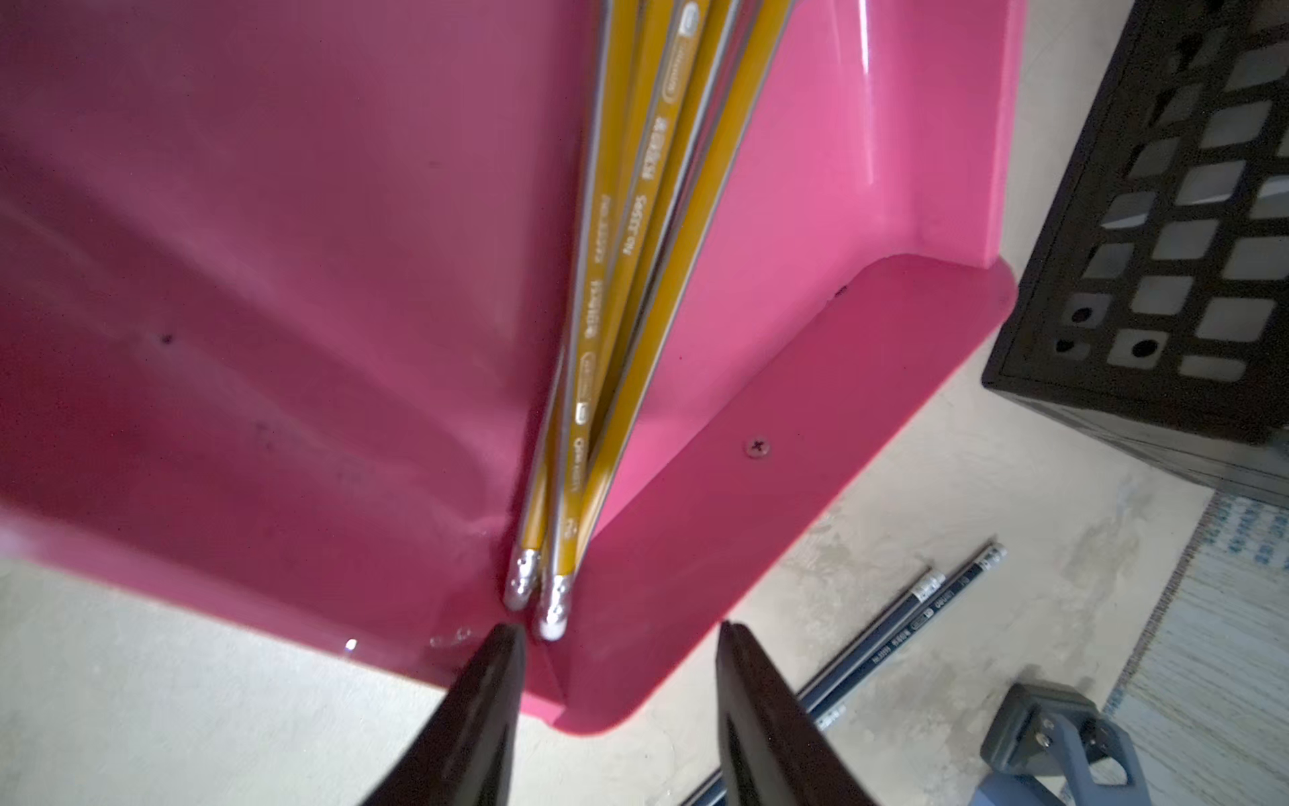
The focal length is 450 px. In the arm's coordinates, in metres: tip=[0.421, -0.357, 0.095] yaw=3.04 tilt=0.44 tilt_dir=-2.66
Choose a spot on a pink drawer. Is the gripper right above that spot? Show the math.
Pink drawer: pixel (279, 279)
Going straight down, the gripper lands at: (580, 551)
Gap right in the picture ≈ -0.062 m
Gap up in the picture ≈ 0.072 m
Picture right, in the arm's axes = (cos(yaw), sin(yaw)) = (cos(3.04), sin(3.04)) = (-0.995, 0.101)
Picture up, in the arm's axes = (-sin(yaw), cos(yaw)) = (-0.101, -0.995)
Move = gap right · picture right + gap up · picture up = -0.062 · (-0.995, 0.101) + 0.072 · (-0.101, -0.995) = (0.054, -0.078) m
Target = tip + move = (0.421, -0.357) + (0.054, -0.078) = (0.475, -0.435) m
Length of the move = √(0.054² + (-0.078)²) = 0.095 m
Lined up (within 0.02 m)? 0.095 ≥ 0.02, so no
